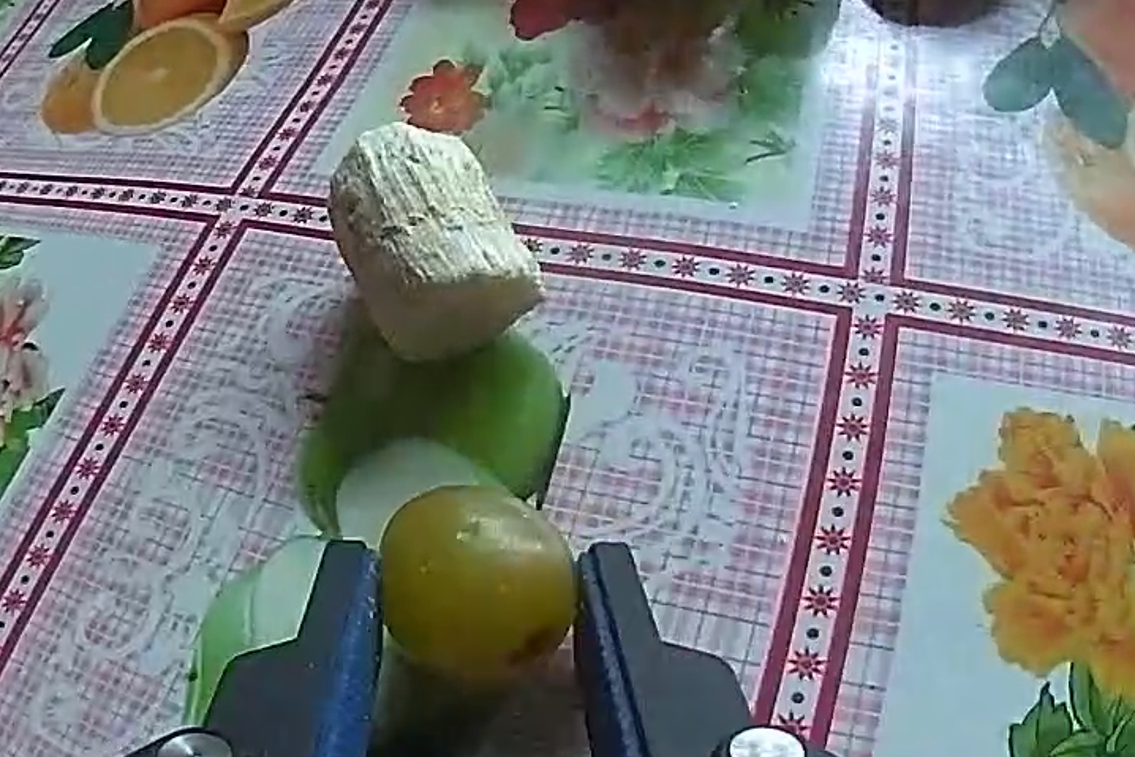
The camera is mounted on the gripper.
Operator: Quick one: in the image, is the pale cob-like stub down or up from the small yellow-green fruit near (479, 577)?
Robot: up
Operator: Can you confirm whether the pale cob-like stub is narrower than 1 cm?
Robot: Nope.
